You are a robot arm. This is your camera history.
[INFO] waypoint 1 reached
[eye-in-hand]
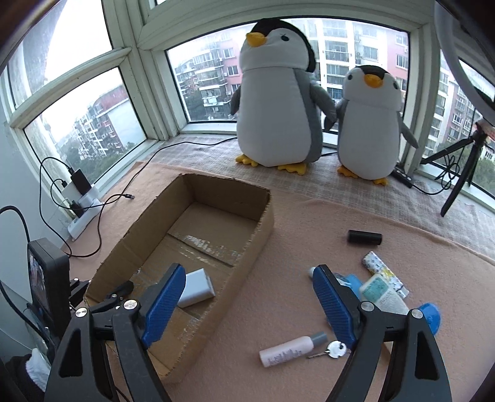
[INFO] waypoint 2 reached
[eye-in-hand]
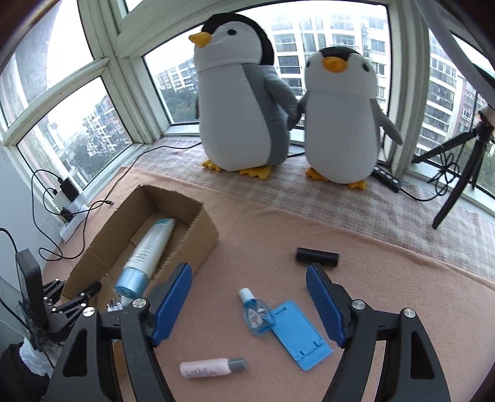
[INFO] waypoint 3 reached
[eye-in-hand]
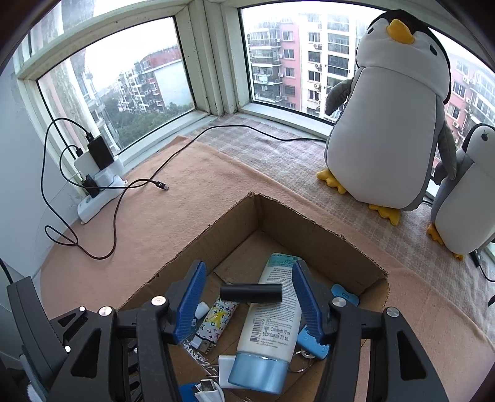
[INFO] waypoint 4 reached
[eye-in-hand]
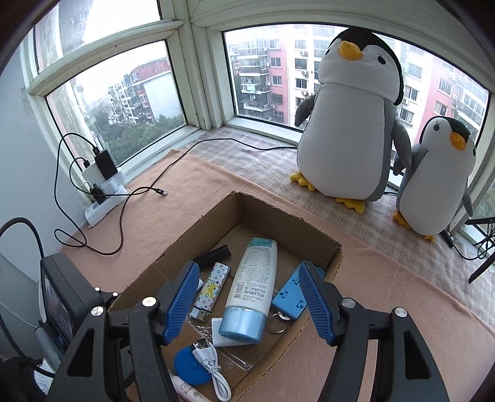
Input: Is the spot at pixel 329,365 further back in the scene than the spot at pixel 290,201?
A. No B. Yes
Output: A
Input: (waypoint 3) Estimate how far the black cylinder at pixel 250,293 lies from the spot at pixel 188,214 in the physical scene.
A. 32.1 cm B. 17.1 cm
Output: B
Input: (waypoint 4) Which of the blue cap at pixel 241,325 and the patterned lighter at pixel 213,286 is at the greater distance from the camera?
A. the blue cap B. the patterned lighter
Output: B
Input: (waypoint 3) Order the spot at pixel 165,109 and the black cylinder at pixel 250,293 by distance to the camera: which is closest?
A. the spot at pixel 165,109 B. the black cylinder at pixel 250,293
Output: B
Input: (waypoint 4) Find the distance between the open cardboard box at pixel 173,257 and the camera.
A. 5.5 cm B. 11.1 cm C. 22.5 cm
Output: C
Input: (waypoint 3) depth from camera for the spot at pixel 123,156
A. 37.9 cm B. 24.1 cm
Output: A
